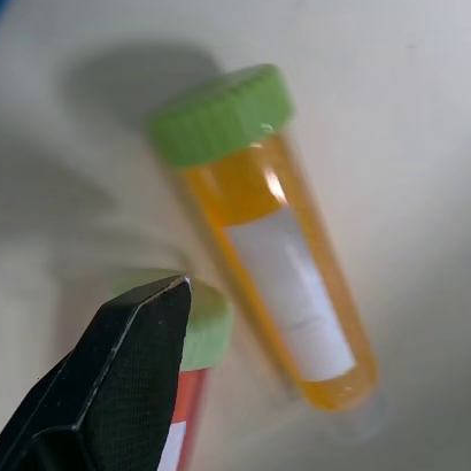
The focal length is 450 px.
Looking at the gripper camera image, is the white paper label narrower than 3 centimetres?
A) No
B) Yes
B
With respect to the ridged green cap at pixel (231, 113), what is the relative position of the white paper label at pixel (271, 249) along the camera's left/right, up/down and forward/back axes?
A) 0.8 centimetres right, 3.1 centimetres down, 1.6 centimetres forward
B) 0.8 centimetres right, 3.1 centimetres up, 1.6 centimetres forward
A
